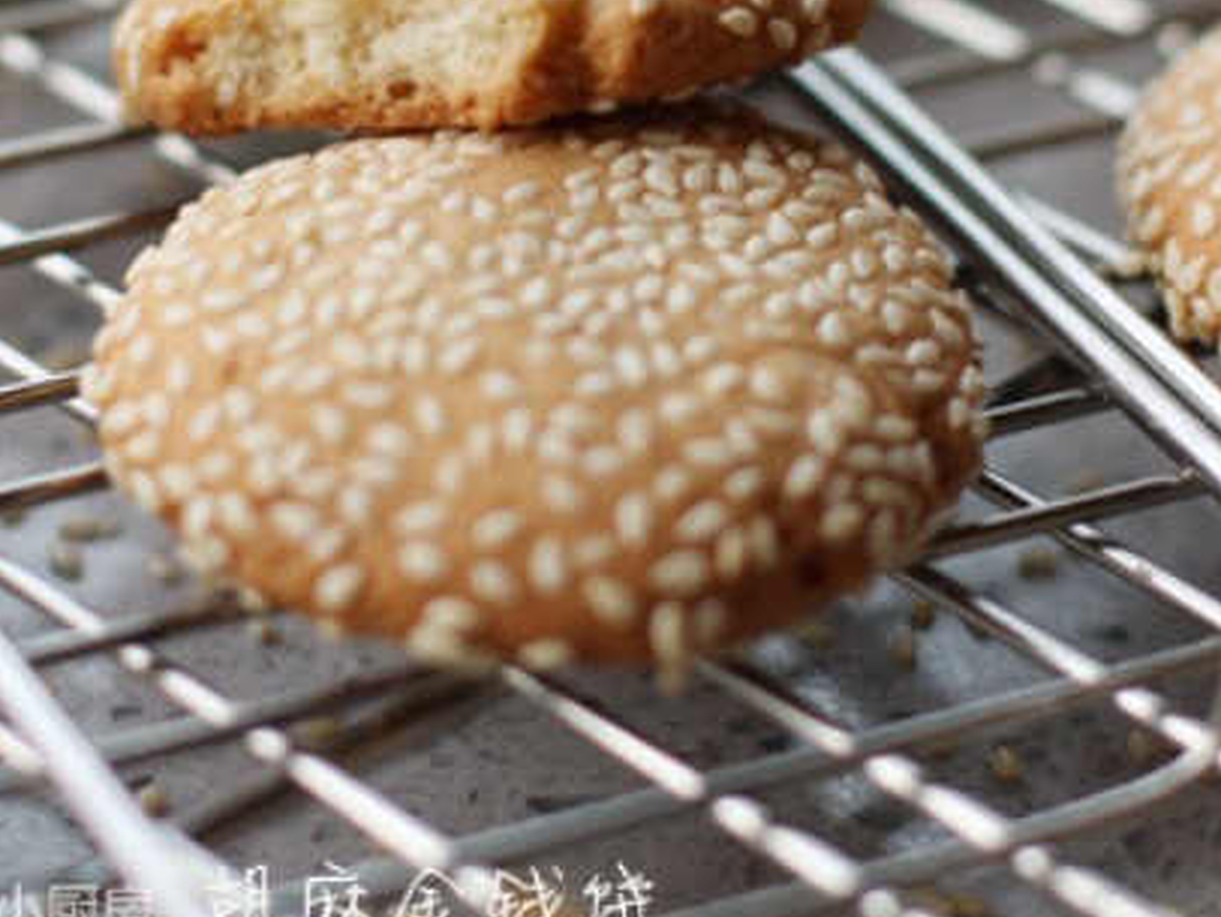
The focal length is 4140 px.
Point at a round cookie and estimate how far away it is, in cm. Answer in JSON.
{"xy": [548, 386], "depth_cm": 24.9}
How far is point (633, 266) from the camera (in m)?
0.26
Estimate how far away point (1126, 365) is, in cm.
27.0
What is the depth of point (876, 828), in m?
0.26
